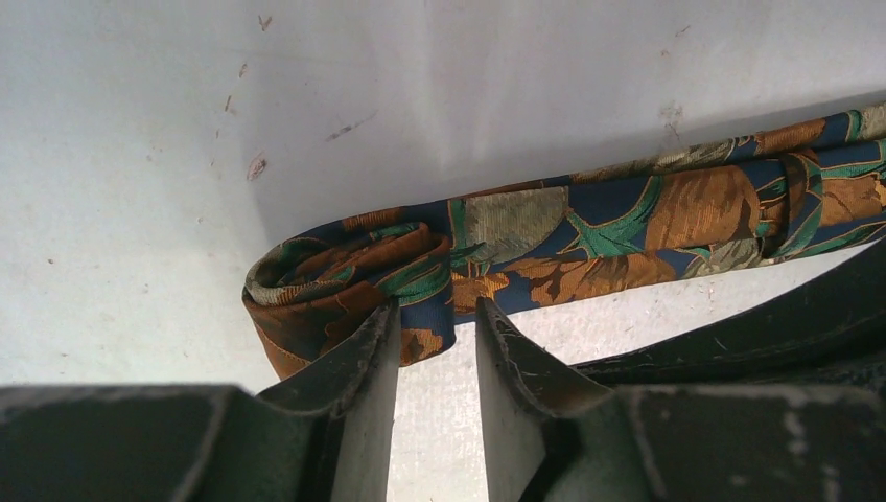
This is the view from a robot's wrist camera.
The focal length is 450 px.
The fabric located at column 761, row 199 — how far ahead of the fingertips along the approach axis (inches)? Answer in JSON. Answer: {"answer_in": 1.9}
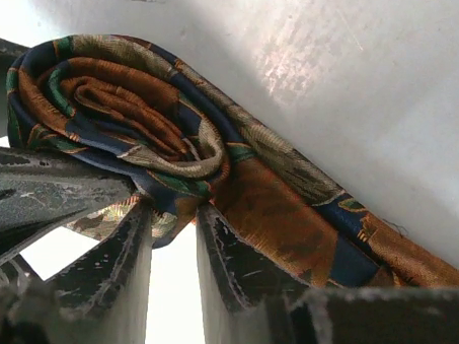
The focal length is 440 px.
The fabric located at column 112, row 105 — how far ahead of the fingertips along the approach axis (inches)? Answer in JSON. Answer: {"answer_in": 0.7}
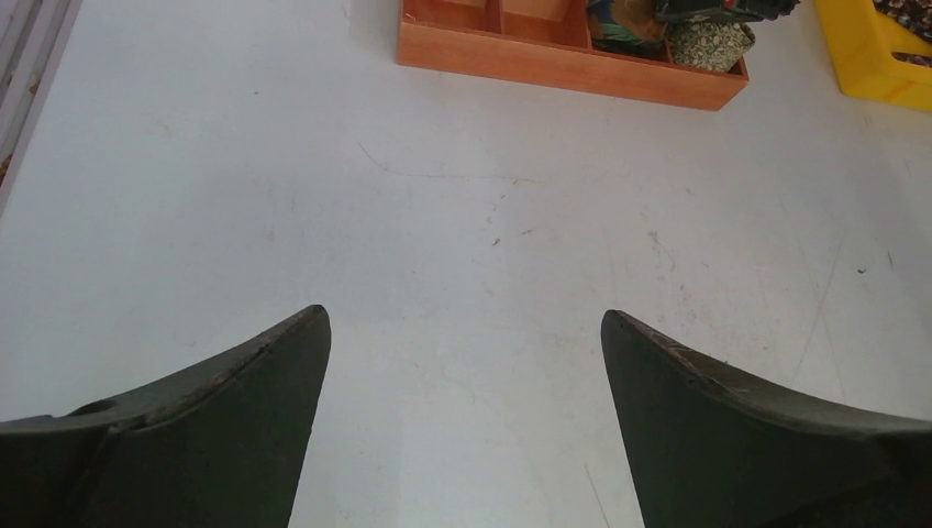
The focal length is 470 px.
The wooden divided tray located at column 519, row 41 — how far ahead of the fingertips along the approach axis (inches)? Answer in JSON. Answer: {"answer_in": 13.0}
